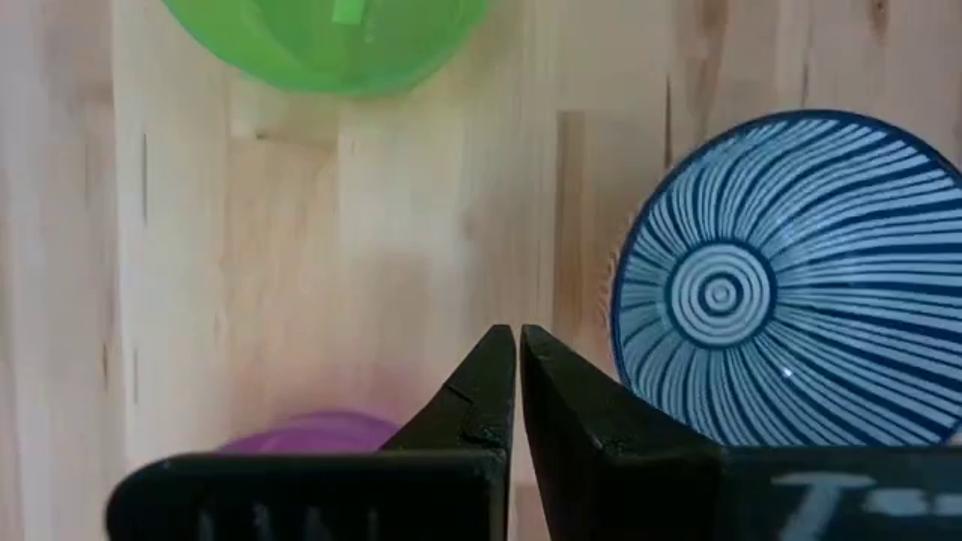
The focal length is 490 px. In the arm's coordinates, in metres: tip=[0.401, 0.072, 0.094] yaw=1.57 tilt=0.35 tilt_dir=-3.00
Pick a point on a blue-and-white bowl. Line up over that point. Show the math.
Blue-and-white bowl: at (768, 293)
Spot straight below the gripper: (515, 312)
Error right in the picture ≈ 0.101 m
Error up in the picture ≈ 0.008 m
Picture right, in the arm's axes = (cos(yaw), sin(yaw)) = (cos(1.57), sin(1.57)) = (0.001, 1.000)
Picture up, in the arm's axes = (-sin(yaw), cos(yaw)) = (-1.000, 0.001)
Move = error right × picture right + error up × picture up = 0.101 × (0.001, 1.000) + 0.008 × (-1.000, 0.001) = (-0.008, 0.101) m
New position = tip + move = (0.401, 0.072) + (-0.008, 0.101) = (0.393, 0.173) m
Length of the move = √((-0.008)² + 0.101²) = 0.101 m
Already lined up (within 0.02 m)? 0.101 ≥ 0.02, so no
